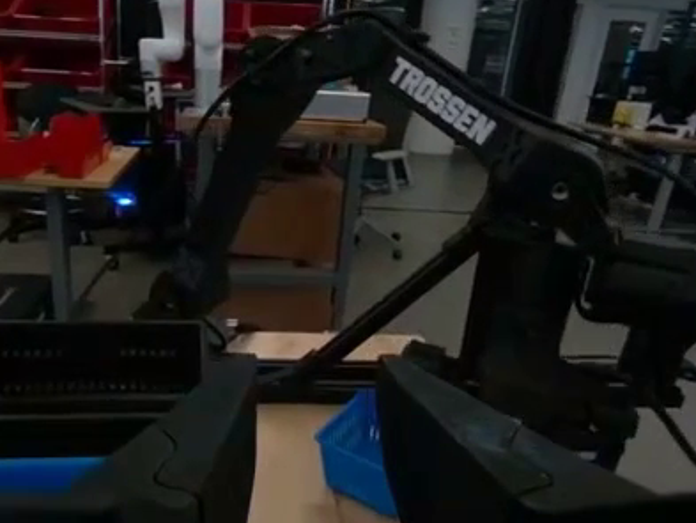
**Of the spot at pixel x=277, y=367 and the spot at pixel x=46, y=247, which has the smaller depth?**
The spot at pixel x=277, y=367.

**Of the spot at pixel x=578, y=249 and the spot at pixel x=206, y=84, which has the smaller depth?**
The spot at pixel x=578, y=249.

**Of the spot at pixel x=638, y=254 and the spot at pixel x=390, y=348, which has the smaller depth?**
The spot at pixel x=638, y=254.

**In this photo, does the spot at pixel x=310, y=506 lie less than 80 centimetres from the point the shot was taken from?**
Yep.

**How far do you reckon the spot at pixel x=46, y=247 is from the spot at pixel x=277, y=367?**
314.2 centimetres.

**Report the point-to-point distance between the spot at pixel x=390, y=348 and the spot at pixel x=578, y=249.**
39.4 centimetres.

**If you measured straight from the spot at pixel x=206, y=84 to the spot at pixel x=310, y=506 with a ruler, what would you get?**
189.5 centimetres.

